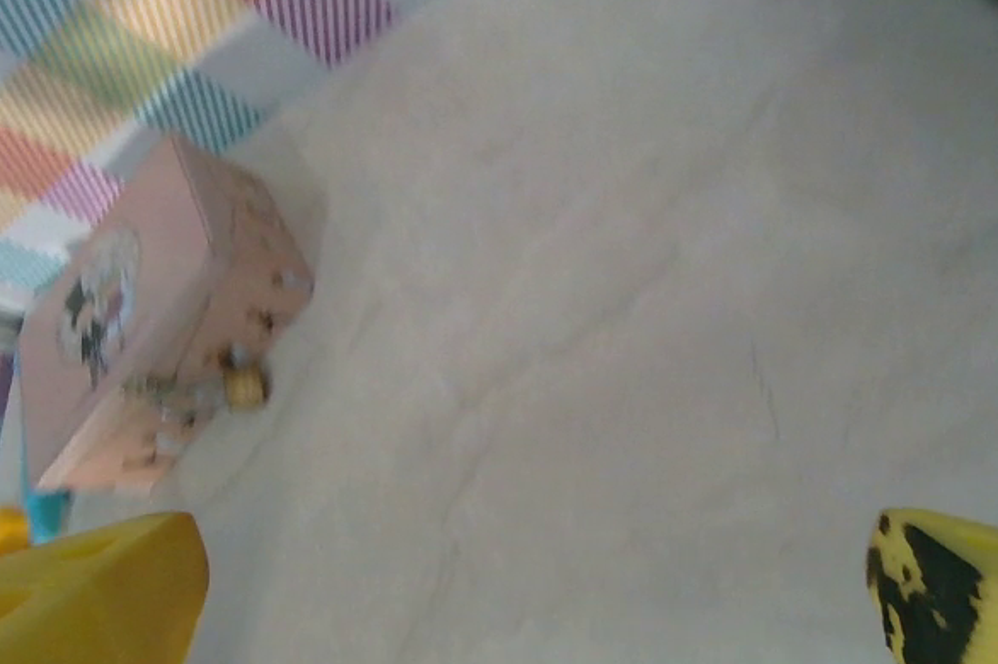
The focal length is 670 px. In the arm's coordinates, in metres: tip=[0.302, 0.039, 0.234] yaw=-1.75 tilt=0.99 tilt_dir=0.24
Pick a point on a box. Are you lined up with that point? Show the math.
Box: at (157, 309)
Spot straight below the gripper: (831, 567)
Offset right in the picture ≈ -0.387 m
Offset up in the picture ≈ 0.172 m
Picture right, in the arm's axes = (cos(yaw), sin(yaw)) = (cos(-1.75), sin(-1.75)) = (-0.178, -0.984)
Picture up, in the arm's axes = (-sin(yaw), cos(yaw)) = (0.984, -0.178)
Move = offset right × picture right + offset up × picture up = -0.387 × (-0.178, -0.984) + 0.172 × (0.984, -0.178) = (0.238, 0.350) m
New position = tip + move = (0.302, 0.039) + (0.238, 0.350) = (0.540, 0.389) m
Distance to move = √(0.238² + 0.350²) = 0.423 m
Lined up (within 0.02 m)? 0.423 ≥ 0.02, so no
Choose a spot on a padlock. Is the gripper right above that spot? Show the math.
Padlock: at (240, 389)
Spot straight below the gripper: (831, 567)
Offset right in the picture ≈ -0.379 m
Offset up in the picture ≈ 0.129 m
Picture right, in the arm's axes = (cos(yaw), sin(yaw)) = (cos(-1.75), sin(-1.75)) = (-0.178, -0.984)
Picture up, in the arm's axes = (-sin(yaw), cos(yaw)) = (0.984, -0.178)
Move = offset right × picture right + offset up × picture up = -0.379 × (-0.178, -0.984) + 0.129 × (0.984, -0.178) = (0.194, 0.350) m
New position = tip + move = (0.302, 0.039) + (0.194, 0.350) = (0.496, 0.389) m
Distance to move = √(0.194² + 0.350²) = 0.400 m
Lined up (within 0.02 m)? 0.400 ≥ 0.02, so no
